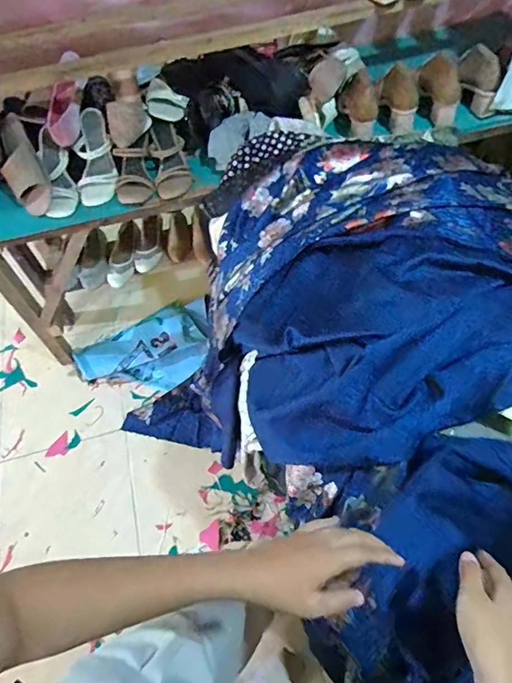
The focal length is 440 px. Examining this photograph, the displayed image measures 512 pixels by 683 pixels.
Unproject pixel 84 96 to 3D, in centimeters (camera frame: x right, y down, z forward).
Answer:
(-38.6, -55.0, 99.3)

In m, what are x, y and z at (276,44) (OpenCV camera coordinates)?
(0.050, -0.732, 1.090)

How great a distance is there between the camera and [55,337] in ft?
4.332

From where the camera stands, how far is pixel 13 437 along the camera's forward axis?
138.6cm

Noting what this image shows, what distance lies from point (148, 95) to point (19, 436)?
1062mm

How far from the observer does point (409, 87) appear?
104.2 cm

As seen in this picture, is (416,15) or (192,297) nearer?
(416,15)

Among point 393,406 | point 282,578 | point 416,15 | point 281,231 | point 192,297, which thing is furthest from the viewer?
point 192,297

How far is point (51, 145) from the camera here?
997 millimetres

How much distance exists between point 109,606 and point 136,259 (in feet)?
3.734

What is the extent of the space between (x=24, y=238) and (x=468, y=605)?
106.0 centimetres

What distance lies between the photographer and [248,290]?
86.2 cm

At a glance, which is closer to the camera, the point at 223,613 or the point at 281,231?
the point at 223,613

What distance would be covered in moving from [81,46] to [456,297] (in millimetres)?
974

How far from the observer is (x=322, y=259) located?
0.793 metres

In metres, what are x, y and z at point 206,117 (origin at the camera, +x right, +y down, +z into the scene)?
(-0.110, -0.501, 0.988)

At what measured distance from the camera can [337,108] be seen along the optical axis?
1.060m

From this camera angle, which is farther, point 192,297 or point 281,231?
point 192,297

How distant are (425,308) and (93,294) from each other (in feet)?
4.108

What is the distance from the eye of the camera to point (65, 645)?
348 millimetres

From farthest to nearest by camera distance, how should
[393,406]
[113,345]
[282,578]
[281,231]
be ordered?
[113,345] > [281,231] > [393,406] > [282,578]

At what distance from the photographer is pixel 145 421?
138.0 centimetres

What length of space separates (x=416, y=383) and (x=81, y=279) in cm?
106.2
